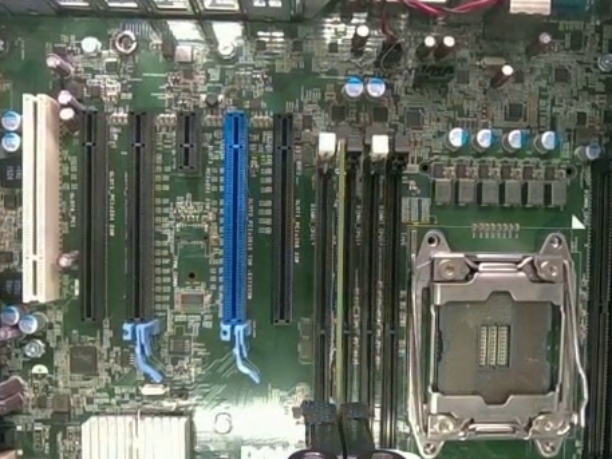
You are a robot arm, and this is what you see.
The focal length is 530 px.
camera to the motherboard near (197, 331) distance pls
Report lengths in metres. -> Around 0.234 metres.
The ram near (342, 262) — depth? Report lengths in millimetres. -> About 229 millimetres.
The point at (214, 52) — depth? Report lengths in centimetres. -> It's roughly 23.6 centimetres from the lens.
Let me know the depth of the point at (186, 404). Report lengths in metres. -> The camera is 0.233 metres from the point at (186, 404).
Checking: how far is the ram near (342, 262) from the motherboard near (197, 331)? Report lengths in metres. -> Straight line: 0.071 metres.
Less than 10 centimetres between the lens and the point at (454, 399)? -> no
